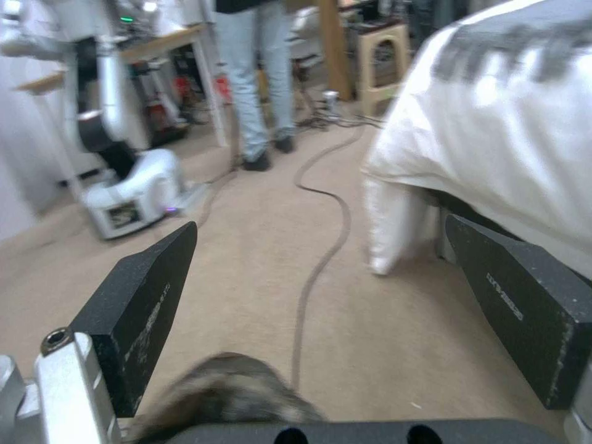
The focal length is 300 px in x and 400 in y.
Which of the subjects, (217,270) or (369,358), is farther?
(217,270)

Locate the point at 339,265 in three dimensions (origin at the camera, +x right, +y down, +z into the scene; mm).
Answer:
(158, 124, 1097)

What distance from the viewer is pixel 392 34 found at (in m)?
1.911

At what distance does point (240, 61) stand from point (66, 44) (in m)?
0.930

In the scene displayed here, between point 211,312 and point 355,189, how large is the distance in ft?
2.591

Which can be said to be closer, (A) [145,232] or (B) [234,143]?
(A) [145,232]

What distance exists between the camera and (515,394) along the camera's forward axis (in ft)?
2.100

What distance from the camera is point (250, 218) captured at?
1.522 meters

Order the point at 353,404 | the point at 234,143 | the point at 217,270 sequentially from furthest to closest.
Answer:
the point at 234,143 > the point at 217,270 > the point at 353,404

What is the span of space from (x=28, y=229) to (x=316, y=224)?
92.02 inches

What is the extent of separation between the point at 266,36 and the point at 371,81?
0.763 m

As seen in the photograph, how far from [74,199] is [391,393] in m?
2.782

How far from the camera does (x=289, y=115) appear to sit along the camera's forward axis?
1.974 metres

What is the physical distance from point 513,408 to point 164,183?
1744mm

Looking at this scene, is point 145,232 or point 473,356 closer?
point 473,356

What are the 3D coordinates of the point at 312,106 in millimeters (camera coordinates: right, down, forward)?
(136, -723, 2540)

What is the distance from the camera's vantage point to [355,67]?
2401 millimetres

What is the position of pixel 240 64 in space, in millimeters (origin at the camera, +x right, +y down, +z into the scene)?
(-329, -686, 1749)

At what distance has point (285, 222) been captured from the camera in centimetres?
140.6

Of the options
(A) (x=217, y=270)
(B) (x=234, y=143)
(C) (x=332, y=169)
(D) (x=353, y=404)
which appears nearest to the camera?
(D) (x=353, y=404)

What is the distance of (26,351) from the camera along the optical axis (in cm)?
119.7

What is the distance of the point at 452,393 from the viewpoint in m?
0.678

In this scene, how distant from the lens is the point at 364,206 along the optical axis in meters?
1.326
